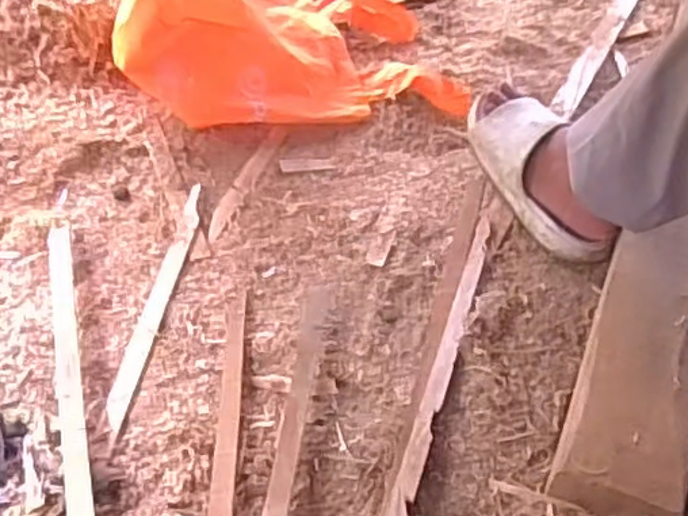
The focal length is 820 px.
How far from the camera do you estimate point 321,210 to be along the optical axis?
109.6 cm

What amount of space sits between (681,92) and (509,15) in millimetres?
751

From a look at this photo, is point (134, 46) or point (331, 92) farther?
point (331, 92)

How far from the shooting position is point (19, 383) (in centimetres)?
88.8

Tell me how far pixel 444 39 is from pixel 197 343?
74.3 cm

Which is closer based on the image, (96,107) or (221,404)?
(221,404)

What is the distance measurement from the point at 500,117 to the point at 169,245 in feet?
1.536

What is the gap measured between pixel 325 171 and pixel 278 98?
0.457 feet

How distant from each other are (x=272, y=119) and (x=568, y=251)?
46.3 cm

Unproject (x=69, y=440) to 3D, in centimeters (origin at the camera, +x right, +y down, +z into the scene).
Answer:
(-27.0, 18.1, 80.9)

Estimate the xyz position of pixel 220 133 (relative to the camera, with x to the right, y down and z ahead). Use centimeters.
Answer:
(-17.6, -17.7, 120.0)

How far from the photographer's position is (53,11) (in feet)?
3.852

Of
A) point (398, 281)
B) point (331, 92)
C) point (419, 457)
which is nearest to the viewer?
point (419, 457)

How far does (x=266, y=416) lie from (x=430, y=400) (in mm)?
175

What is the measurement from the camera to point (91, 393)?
0.881m

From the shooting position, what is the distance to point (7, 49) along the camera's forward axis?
1156 mm

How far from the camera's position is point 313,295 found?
3.229ft

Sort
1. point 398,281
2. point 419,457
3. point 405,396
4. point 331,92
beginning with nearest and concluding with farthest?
point 419,457 → point 405,396 → point 398,281 → point 331,92

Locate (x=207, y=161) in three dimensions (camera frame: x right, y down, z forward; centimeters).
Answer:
(-18.5, -13.0, 114.5)

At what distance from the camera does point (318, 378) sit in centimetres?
88.9

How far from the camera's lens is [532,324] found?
959mm

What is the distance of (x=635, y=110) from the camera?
0.814m
